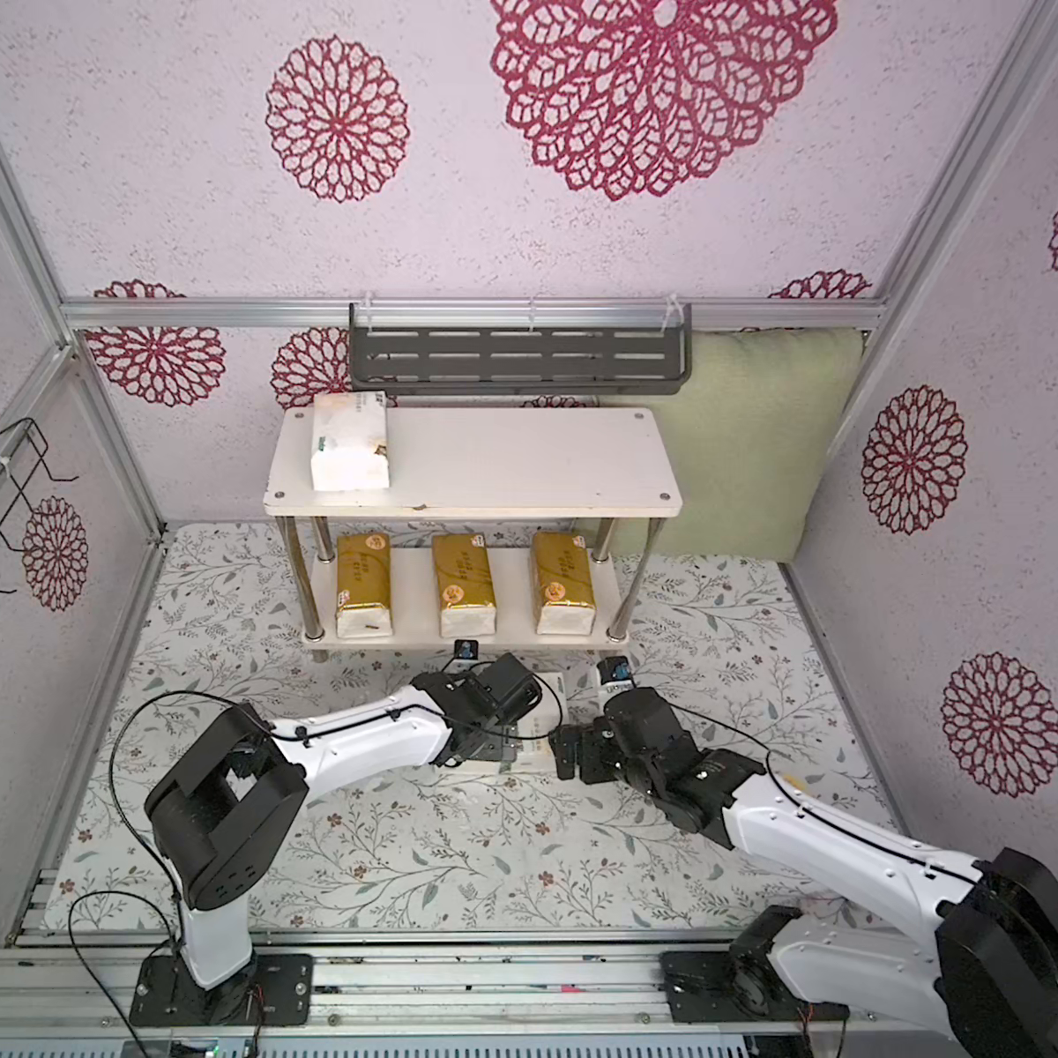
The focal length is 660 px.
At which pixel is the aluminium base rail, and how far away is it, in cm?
(476, 994), 76.5 cm
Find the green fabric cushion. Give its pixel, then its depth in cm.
(747, 435), 99.1 cm
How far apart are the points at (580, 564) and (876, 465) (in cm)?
48.5
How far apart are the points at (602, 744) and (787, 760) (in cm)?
35.4
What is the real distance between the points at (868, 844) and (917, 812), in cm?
57.0
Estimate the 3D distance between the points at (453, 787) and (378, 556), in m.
0.357
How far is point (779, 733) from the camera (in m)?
0.971
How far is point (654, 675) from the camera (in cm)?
103.1
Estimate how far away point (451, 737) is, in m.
0.622
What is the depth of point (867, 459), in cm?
103.8
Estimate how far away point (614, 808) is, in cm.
89.6
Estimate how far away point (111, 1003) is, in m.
0.744
